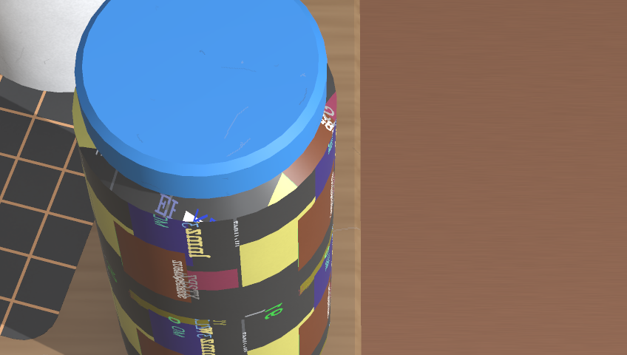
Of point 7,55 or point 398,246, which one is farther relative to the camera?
point 398,246

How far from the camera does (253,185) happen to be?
415 millimetres

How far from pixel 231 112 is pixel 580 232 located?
1.028 meters

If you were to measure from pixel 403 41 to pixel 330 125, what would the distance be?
107.0 cm

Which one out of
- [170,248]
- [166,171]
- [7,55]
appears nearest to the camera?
[166,171]

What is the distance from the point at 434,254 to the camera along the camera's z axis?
4.595ft

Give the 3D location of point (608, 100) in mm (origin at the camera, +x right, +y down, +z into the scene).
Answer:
(244, -63, 1468)

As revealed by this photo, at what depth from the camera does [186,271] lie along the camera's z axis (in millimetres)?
445

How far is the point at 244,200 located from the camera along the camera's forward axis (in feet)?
1.376

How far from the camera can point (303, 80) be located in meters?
0.415

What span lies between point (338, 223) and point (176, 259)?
13.6cm

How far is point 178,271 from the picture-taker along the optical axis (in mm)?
446

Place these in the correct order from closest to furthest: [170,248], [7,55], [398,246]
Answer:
[170,248] < [7,55] < [398,246]

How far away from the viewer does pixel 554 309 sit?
4.523 feet

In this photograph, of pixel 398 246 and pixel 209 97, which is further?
pixel 398 246

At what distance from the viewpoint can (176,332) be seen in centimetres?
48.2

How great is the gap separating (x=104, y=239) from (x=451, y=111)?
1015mm

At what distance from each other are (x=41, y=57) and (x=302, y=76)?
0.179m

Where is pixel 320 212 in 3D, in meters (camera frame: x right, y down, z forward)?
(0.002, 0.009, 0.453)

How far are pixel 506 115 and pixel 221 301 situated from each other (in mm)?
1020

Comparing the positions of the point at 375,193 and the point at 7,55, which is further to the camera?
the point at 375,193

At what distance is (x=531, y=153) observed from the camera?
1.444m

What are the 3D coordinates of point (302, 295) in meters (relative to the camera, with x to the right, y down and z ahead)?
(-0.003, 0.032, 0.482)
